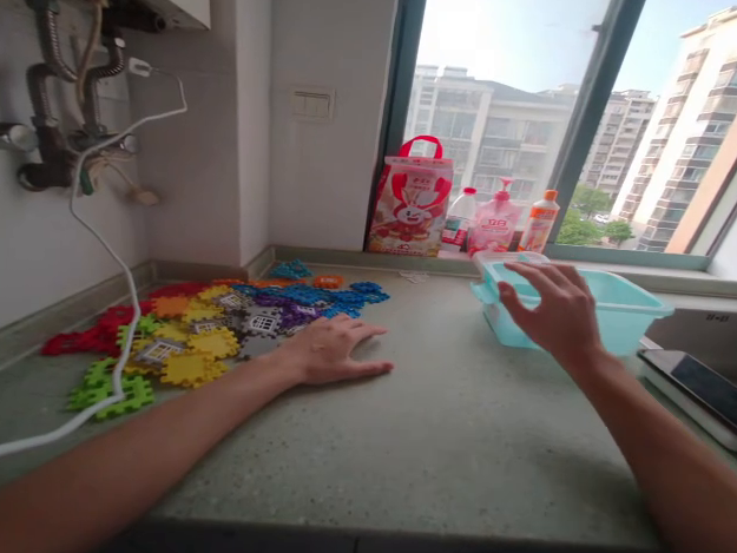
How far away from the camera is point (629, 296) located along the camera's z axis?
577 millimetres

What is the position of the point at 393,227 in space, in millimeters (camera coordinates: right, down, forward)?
(57, -144, 794)

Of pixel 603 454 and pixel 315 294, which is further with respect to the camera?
pixel 315 294

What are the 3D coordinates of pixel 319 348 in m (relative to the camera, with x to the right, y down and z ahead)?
(-0.058, 0.110, 0.451)

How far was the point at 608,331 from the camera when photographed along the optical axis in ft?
1.961

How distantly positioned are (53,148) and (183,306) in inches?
11.87

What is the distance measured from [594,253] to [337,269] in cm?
76.3

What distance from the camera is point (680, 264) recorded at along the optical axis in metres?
1.007

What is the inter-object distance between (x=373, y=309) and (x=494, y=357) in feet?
0.710

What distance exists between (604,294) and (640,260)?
1.886 feet

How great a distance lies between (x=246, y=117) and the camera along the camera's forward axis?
22.16 inches

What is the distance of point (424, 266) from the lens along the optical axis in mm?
831

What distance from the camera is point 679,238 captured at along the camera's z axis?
3.470 feet

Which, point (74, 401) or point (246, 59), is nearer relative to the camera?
point (74, 401)

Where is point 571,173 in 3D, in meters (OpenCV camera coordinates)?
(0.485, -0.325, 0.825)

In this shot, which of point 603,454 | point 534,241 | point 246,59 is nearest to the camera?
point 603,454

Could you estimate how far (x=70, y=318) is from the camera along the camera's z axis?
0.538 metres

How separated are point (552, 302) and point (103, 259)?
65.4 centimetres

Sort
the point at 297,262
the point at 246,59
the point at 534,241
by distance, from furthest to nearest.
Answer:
the point at 534,241
the point at 297,262
the point at 246,59

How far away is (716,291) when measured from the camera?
0.922 meters

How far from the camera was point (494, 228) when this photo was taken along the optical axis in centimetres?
82.8

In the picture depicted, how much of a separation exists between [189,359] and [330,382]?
175 mm

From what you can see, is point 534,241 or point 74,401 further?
point 534,241
